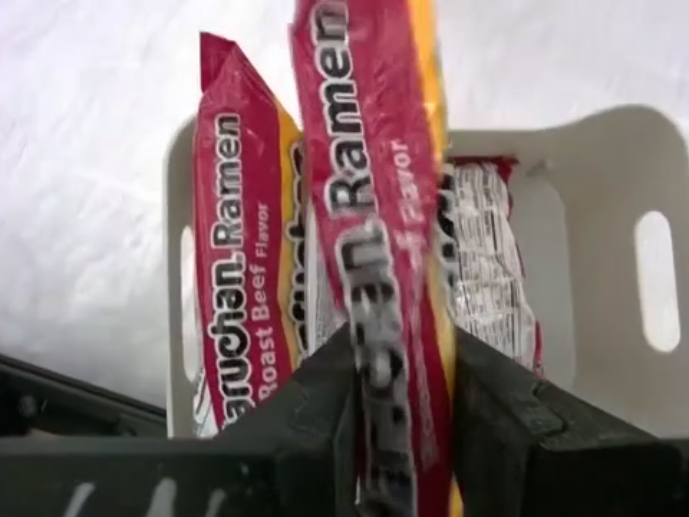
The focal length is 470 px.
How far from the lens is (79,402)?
0.713ft

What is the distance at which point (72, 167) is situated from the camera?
0.236 metres

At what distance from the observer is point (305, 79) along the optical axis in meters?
0.085

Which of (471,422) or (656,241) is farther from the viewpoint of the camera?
(656,241)

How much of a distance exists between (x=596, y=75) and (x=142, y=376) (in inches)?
11.78

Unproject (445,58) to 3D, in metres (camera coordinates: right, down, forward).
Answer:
(0.056, -0.111, 0.257)

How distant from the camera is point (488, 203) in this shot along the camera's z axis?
0.217 metres

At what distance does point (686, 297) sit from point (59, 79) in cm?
30.4

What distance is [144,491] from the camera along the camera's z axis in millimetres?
36

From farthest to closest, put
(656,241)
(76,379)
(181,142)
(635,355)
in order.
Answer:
(656,241) → (76,379) → (635,355) → (181,142)

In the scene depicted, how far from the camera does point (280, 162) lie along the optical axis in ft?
0.430

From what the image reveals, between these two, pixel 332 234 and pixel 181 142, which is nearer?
pixel 332 234

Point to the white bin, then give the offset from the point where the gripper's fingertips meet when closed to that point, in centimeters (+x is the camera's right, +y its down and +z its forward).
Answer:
[638, 273], offset (11.6, -1.4, 9.0)

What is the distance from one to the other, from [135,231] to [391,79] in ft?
0.629

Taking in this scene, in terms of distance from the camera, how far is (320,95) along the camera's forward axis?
0.084 metres

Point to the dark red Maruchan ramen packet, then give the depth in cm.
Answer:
(372,216), 8.1 cm

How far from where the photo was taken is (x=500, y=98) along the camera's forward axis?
259 mm

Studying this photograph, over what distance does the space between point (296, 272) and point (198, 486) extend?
0.315 ft

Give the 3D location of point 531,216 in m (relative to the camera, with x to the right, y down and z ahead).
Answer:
(0.103, -0.023, 0.253)
